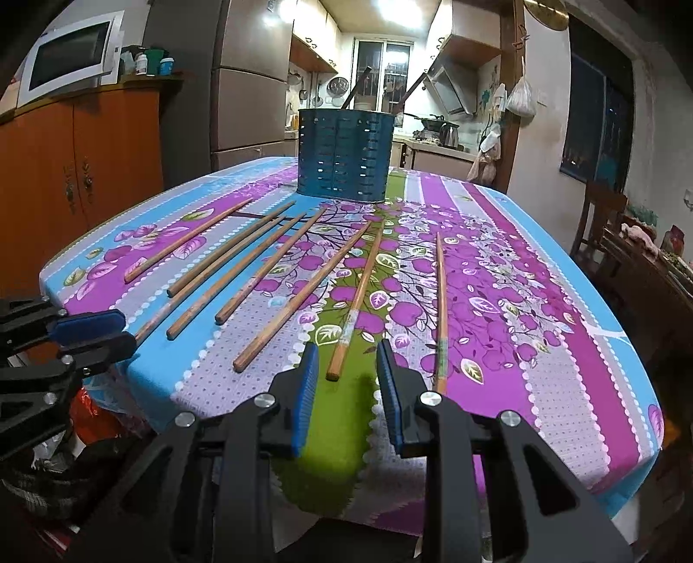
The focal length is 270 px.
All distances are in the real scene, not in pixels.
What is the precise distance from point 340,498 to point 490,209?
53.9cm

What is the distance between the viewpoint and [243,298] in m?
0.182

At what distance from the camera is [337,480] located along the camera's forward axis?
91mm

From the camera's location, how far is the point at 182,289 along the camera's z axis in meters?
0.190

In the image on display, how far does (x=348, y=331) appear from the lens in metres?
0.160

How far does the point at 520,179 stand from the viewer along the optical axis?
1.248m

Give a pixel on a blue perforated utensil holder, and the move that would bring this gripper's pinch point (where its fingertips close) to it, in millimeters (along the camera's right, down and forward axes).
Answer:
(344, 156), offset (-7, -228, 229)

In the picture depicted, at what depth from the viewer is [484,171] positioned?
4.441ft

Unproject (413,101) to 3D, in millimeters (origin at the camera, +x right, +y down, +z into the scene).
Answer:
(873, -2467, 2838)

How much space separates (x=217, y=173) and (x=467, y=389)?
700 millimetres

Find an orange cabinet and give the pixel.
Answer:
[86,173]

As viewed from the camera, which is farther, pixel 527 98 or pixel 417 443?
pixel 527 98

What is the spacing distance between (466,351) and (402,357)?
0.046 m

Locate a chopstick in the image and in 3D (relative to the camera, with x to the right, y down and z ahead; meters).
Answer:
(441, 312), at (0.067, 0.018, 0.183)

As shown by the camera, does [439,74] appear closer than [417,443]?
No

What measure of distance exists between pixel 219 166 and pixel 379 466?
3.546 feet

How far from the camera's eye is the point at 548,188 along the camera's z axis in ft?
4.043

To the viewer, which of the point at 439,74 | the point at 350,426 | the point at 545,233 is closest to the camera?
the point at 350,426

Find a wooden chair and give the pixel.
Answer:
(602,216)

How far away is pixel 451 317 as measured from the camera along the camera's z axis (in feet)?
0.609

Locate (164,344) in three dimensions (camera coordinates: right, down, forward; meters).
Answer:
(-0.119, 0.038, 0.139)

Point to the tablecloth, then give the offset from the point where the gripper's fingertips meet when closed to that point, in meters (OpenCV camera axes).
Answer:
(541, 329), offset (0.160, -0.001, 0.048)
